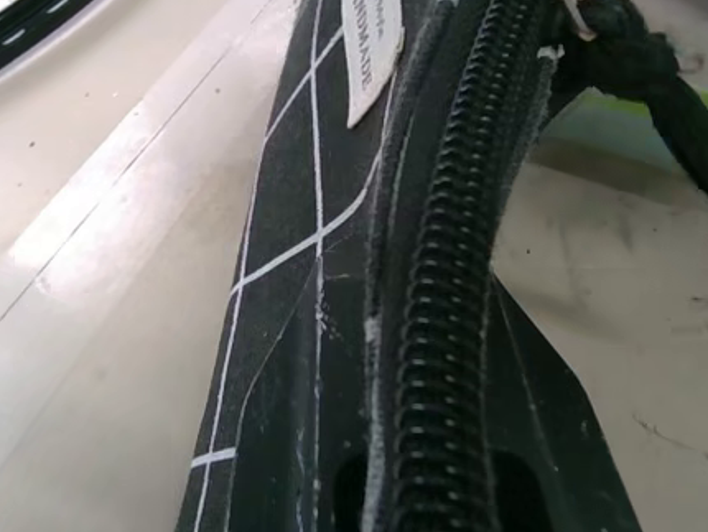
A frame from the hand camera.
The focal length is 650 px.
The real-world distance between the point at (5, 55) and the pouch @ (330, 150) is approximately 22.0 centimeters.
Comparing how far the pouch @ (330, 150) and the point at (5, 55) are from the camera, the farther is the point at (5, 55).
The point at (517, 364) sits 6.9 centimeters from the camera.
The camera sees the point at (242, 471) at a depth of 6.6 centimeters.
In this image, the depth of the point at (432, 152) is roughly 6.4 centimeters.
